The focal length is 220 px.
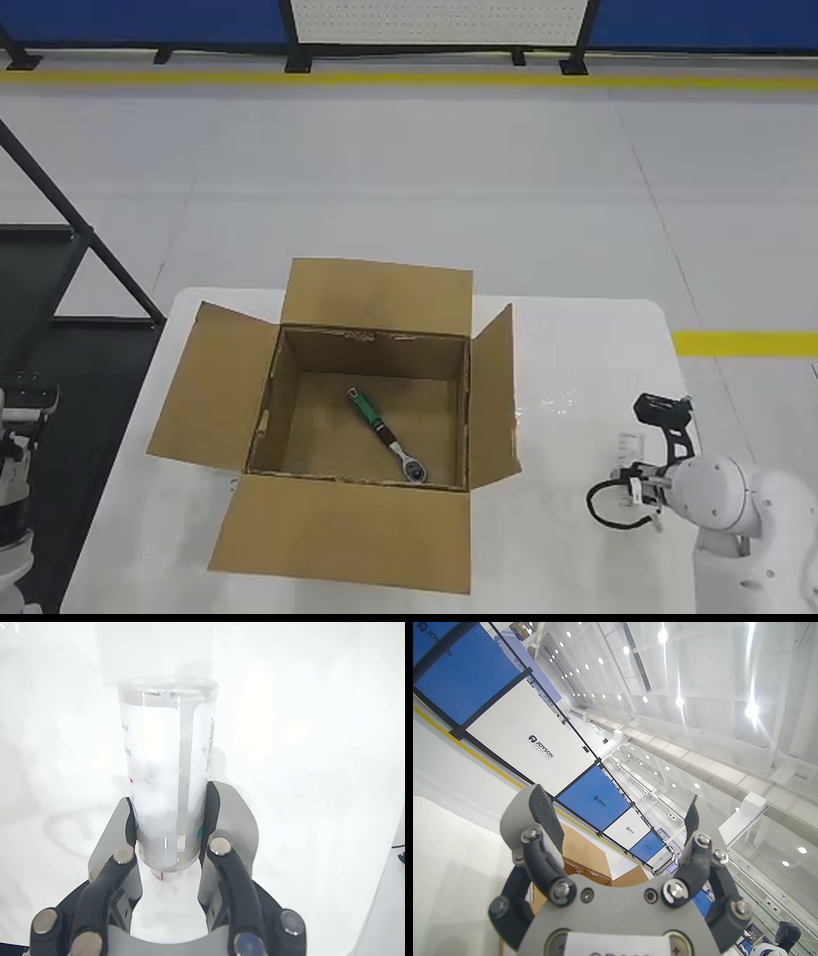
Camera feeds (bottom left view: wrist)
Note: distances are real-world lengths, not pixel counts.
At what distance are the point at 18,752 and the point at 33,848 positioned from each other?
0.322 ft

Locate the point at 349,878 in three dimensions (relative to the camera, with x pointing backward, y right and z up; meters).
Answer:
(-0.185, 0.119, -0.074)

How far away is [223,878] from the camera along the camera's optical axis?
0.08m

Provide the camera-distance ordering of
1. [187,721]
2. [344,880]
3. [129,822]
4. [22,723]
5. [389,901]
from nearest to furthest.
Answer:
[187,721] < [129,822] < [22,723] < [344,880] < [389,901]

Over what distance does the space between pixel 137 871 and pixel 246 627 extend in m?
0.14

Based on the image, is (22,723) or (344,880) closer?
(22,723)

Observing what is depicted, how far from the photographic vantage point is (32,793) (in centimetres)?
16.8

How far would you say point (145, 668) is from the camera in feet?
0.42

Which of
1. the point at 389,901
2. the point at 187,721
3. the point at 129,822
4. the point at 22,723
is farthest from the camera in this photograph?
the point at 389,901

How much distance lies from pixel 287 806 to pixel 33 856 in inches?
9.36

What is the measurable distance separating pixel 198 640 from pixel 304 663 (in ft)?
0.20

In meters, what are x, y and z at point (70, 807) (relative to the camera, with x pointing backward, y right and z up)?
(-0.171, -0.112, -0.017)

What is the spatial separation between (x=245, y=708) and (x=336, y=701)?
0.05 meters

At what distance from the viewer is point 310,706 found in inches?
5.27

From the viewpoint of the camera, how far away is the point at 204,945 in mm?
60

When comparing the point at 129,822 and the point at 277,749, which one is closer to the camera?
the point at 129,822

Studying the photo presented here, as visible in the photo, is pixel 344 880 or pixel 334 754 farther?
pixel 344 880

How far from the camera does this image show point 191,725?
80mm

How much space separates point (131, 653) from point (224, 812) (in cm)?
10.8

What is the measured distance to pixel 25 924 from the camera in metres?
0.25

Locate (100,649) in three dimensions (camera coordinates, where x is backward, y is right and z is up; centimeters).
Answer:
(-12.3, -6.2, 8.4)

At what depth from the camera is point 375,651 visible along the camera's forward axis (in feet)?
0.40

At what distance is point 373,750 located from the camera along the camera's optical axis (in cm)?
14.3
